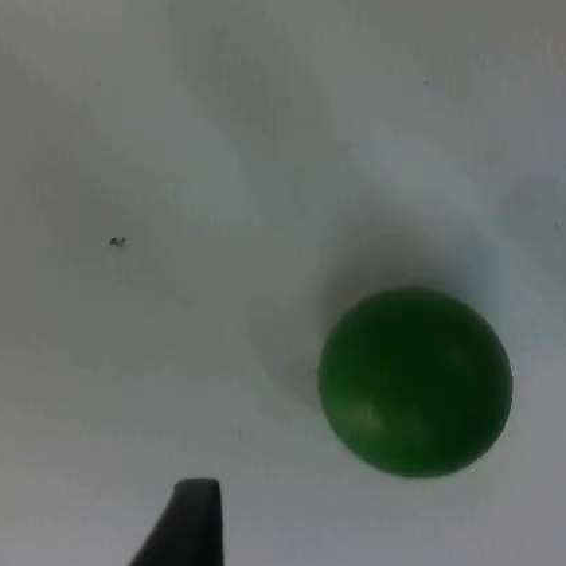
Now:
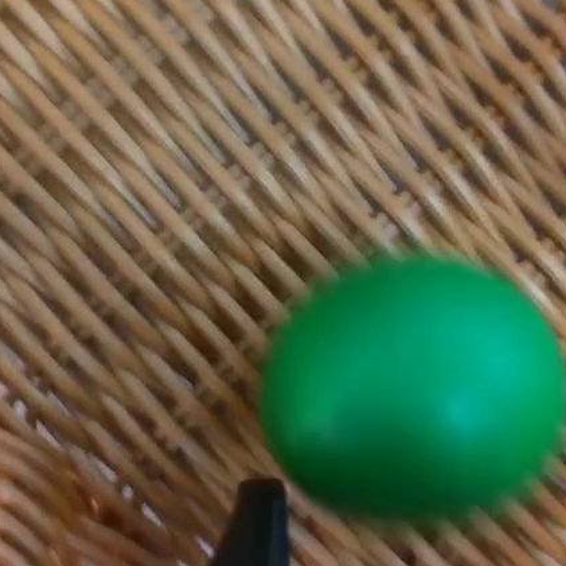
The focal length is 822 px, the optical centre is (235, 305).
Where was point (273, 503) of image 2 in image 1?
on the gripper
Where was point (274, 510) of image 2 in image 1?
on the gripper
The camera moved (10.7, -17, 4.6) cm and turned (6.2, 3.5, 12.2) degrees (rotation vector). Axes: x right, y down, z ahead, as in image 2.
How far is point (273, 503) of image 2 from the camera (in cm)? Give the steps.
Match in image 1: it moves with the camera, so can't triangulate
Depth ≈ 10.8 cm
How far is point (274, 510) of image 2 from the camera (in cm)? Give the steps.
Match in image 1: it moves with the camera, so can't triangulate
Depth ≈ 10.5 cm
